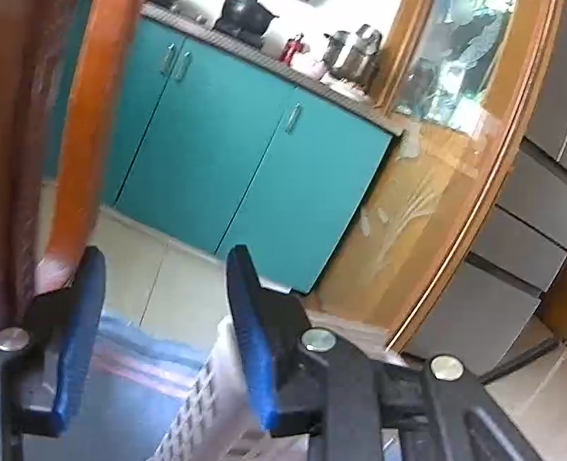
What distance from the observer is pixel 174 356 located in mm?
392

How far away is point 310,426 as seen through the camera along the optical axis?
7.8 cm

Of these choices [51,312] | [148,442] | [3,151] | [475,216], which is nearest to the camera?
[51,312]

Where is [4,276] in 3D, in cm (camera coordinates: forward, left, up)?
(17.3, 12.6, -2.6)

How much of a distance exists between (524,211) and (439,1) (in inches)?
34.62

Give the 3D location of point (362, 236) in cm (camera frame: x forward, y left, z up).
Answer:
(154.8, -28.2, -2.7)

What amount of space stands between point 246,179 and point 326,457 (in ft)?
4.785

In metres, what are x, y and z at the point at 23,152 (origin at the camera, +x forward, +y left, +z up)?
(0.157, 0.108, 0.031)

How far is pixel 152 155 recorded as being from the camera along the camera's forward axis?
4.660 feet

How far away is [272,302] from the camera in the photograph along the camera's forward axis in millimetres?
105

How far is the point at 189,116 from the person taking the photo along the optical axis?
1.391 meters

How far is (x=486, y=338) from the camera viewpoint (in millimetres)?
1731

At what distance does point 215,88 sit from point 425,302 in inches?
36.57

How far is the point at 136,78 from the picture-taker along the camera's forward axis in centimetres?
131.8

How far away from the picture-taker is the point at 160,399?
343 millimetres

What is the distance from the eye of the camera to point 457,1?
1.399m

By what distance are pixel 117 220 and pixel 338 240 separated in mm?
819

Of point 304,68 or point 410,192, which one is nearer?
point 410,192

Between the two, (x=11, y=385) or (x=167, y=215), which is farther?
(x=167, y=215)

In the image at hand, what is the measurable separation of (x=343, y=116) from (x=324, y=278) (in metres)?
0.608

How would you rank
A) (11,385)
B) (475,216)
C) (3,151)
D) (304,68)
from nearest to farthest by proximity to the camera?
(11,385) < (3,151) < (475,216) < (304,68)

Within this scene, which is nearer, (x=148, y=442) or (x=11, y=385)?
(x=11, y=385)

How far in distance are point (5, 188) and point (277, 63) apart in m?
1.341
